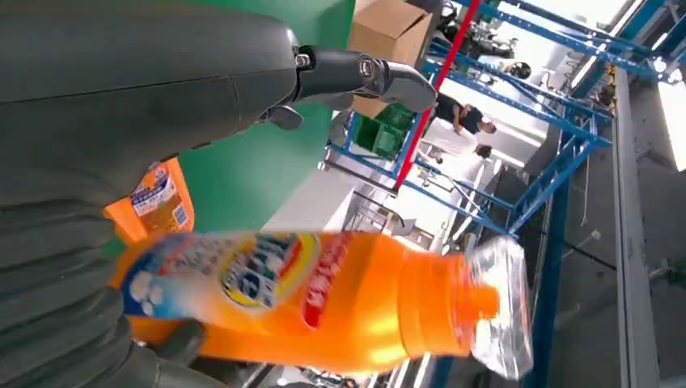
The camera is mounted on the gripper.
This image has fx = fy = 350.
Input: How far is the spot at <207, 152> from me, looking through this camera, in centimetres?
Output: 48.6
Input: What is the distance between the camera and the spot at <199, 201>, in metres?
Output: 0.526
